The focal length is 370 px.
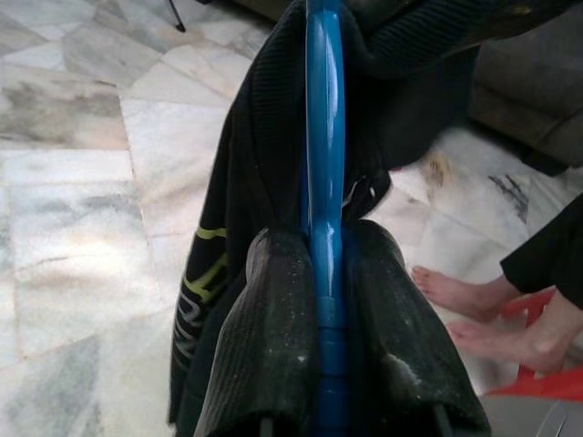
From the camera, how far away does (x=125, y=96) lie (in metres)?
1.121

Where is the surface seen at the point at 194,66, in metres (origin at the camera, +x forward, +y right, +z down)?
(1.277, -0.361, -0.532)

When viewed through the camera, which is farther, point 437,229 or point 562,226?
point 437,229

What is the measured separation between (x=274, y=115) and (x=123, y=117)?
3.657 ft

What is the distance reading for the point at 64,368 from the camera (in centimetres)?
68.7

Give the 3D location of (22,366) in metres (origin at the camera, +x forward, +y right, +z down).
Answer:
(0.674, -0.510, 0.273)

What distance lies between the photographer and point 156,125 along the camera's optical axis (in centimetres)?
108.3

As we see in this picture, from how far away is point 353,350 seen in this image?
0.221 feet

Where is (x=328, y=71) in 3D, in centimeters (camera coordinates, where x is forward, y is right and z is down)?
(8.7, 0.7, -3.5)

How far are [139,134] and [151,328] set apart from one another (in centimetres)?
57.0

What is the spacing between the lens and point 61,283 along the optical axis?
771 millimetres

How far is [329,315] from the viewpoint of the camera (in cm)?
7.4

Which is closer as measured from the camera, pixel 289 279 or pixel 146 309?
pixel 289 279

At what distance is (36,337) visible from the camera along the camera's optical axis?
2.312 ft

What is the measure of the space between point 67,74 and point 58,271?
2.251ft

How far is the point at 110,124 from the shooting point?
3.425ft

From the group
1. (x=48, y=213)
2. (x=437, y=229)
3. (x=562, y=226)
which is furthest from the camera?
(x=437, y=229)

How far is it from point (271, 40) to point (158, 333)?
0.772 meters

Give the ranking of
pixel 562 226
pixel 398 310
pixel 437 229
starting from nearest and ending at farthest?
pixel 398 310 → pixel 562 226 → pixel 437 229

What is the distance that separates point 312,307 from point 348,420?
0.022 meters

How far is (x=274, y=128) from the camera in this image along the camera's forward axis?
0.114 meters

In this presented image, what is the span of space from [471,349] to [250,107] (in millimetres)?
905

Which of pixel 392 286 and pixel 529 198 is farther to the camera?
pixel 529 198
